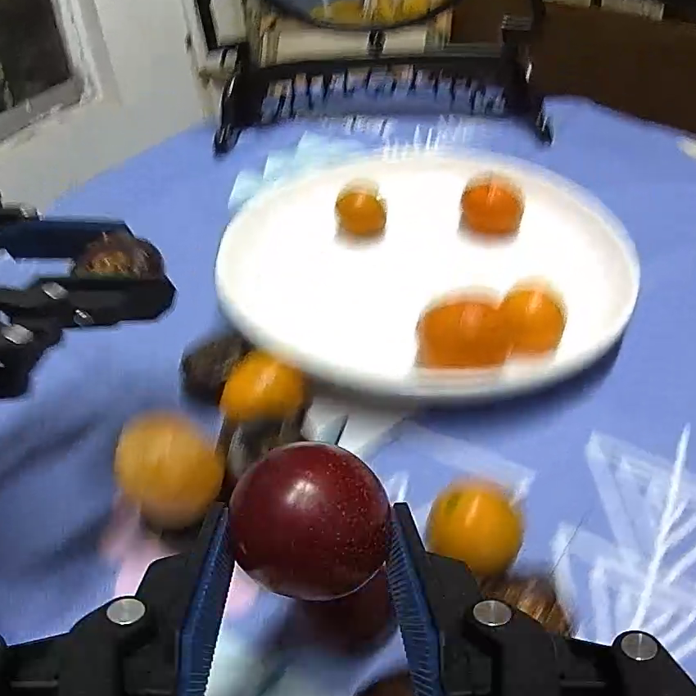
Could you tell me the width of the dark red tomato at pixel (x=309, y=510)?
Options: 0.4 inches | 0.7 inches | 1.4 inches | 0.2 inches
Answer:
1.4 inches
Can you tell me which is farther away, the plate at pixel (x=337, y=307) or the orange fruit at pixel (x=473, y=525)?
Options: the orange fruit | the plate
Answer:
the plate
